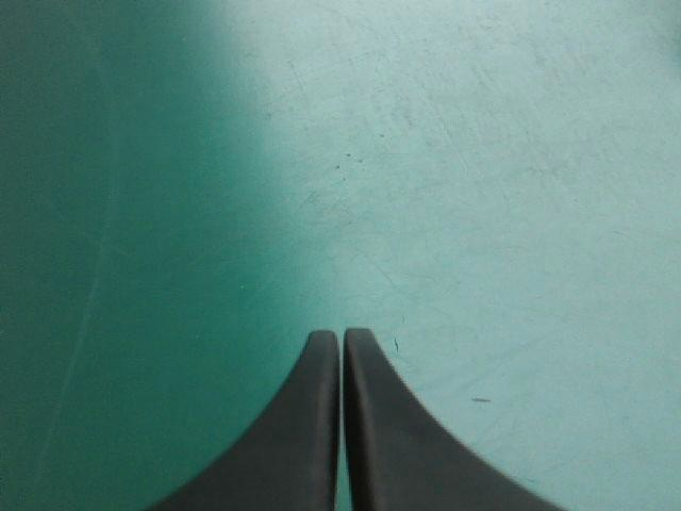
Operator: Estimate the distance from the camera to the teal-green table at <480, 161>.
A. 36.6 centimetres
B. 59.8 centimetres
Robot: A.
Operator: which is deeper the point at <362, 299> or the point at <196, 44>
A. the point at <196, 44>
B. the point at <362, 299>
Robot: A.
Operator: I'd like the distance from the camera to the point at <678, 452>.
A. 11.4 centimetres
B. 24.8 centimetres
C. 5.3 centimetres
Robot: B.
